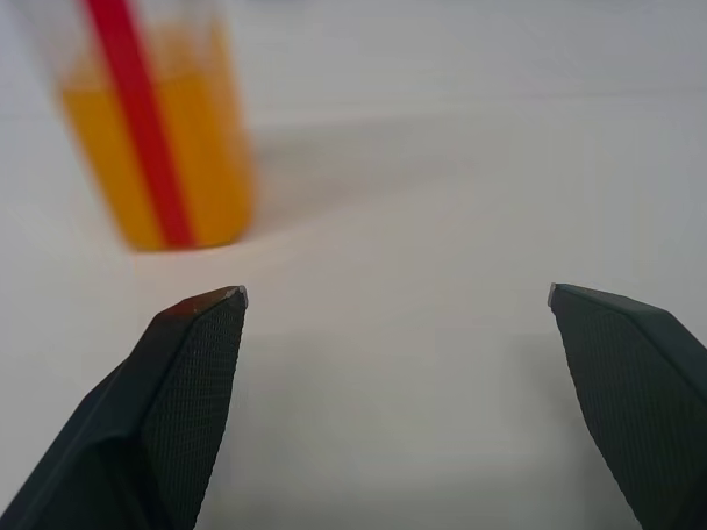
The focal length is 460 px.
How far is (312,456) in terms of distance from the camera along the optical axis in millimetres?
95

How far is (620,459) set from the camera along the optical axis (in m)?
0.075

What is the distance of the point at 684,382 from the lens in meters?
0.062

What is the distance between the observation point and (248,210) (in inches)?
6.79

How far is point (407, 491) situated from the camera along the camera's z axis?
9.5cm

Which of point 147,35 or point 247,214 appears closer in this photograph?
point 147,35

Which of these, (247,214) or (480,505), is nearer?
(480,505)

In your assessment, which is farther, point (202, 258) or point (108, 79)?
point (202, 258)

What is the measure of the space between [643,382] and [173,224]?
0.459 feet

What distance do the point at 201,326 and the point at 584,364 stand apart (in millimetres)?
70

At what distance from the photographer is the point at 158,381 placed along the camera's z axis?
63mm

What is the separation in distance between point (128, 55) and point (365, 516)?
0.126m

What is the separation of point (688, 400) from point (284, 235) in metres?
0.129

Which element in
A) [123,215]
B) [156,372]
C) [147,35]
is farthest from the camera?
[123,215]

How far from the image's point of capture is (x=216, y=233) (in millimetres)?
163

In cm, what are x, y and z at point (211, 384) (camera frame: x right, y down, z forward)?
(-2.4, 2.0, 7.8)

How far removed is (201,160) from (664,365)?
0.132m

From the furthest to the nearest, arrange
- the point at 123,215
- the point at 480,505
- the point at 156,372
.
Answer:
the point at 123,215, the point at 480,505, the point at 156,372

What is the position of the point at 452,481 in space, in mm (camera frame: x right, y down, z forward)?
(21, 45, 95)

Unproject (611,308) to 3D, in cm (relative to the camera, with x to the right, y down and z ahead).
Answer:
(4.6, 0.8, 8.0)

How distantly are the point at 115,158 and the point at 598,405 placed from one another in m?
0.142

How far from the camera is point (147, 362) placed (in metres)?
0.067

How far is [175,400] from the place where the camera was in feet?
0.216
